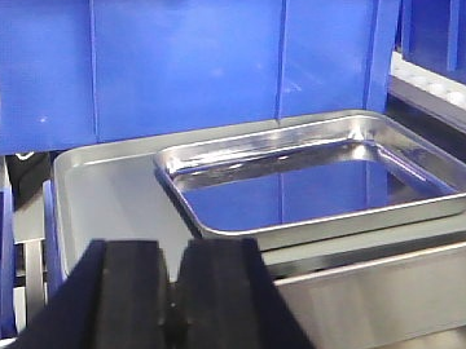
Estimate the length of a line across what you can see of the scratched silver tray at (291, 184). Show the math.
Actual size ≈ 23.1 cm
Endpoints: (179, 205), (452, 156)
Apparent size = √((452 - 179)² + (205 - 156)²) = 277 px
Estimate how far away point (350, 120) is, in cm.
64.9
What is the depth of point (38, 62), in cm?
57.5
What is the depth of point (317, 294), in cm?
40.4
